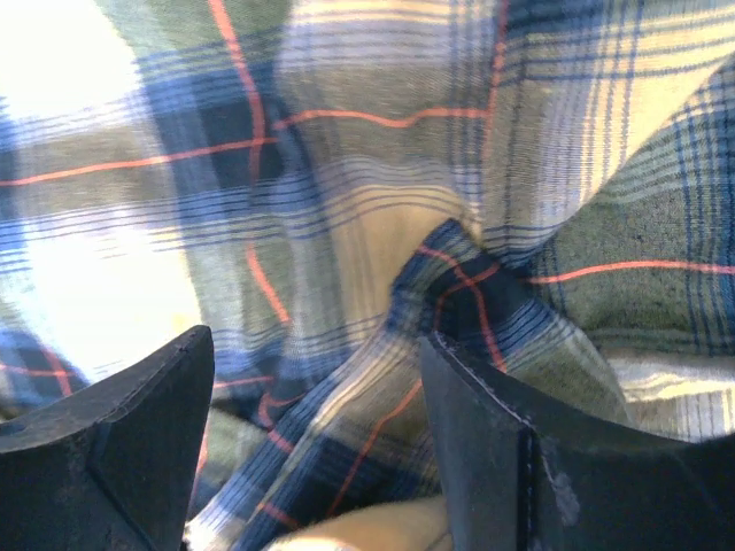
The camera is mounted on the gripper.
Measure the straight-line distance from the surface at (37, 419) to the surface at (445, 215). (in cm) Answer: 11.3
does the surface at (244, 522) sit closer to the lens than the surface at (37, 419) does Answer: nope
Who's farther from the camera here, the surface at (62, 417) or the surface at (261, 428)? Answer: surface at (261, 428)
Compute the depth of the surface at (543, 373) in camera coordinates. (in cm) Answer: 15.5
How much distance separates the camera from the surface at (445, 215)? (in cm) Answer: 14.9
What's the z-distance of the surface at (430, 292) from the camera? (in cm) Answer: 15.9
